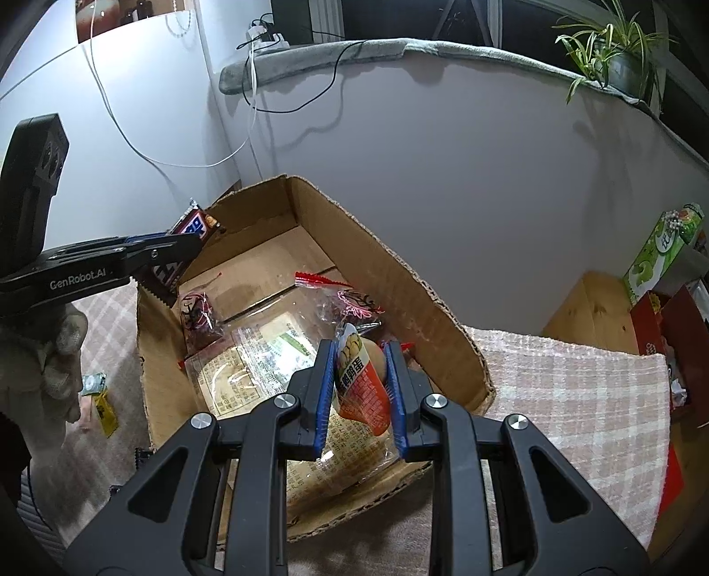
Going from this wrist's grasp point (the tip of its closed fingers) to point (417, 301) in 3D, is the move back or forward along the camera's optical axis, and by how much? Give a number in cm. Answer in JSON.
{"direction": "forward", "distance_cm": 2.9}

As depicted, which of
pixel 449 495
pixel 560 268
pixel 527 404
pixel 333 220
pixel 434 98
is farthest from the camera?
pixel 560 268

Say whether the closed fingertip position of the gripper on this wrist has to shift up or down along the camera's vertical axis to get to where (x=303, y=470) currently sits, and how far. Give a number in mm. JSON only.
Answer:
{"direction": "down", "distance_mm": 57}

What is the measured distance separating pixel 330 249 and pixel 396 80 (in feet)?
1.241

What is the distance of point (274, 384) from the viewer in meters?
0.139

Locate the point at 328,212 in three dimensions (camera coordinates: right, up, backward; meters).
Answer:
(-0.023, 0.056, -0.222)

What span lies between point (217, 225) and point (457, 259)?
1.964ft

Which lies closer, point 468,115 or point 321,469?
point 321,469

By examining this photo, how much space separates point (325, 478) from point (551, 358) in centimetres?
18.4

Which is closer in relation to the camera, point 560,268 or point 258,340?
point 258,340

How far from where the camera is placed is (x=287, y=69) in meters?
0.417

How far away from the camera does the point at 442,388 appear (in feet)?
0.518

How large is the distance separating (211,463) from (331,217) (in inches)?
7.69

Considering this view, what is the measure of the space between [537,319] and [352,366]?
845 millimetres

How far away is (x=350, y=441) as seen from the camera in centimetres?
11.9

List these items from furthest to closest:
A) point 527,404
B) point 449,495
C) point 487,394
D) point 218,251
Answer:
point 218,251 → point 527,404 → point 487,394 → point 449,495

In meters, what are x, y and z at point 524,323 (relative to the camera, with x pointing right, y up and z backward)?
(0.538, -0.140, -0.747)

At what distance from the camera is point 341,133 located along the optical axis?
1.677ft

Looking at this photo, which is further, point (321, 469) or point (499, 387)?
point (499, 387)

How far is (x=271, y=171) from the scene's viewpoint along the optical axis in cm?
63.9

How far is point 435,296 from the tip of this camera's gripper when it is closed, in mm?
52

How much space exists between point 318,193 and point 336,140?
0.376m

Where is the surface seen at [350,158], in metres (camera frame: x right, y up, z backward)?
(-0.013, 0.262, -0.551)

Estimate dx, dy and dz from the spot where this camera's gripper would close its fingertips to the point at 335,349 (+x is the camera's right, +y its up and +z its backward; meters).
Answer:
(-0.010, 0.008, 0.019)

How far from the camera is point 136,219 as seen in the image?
0.406 m

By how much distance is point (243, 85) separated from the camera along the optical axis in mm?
453

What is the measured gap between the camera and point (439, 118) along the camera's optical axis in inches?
16.70
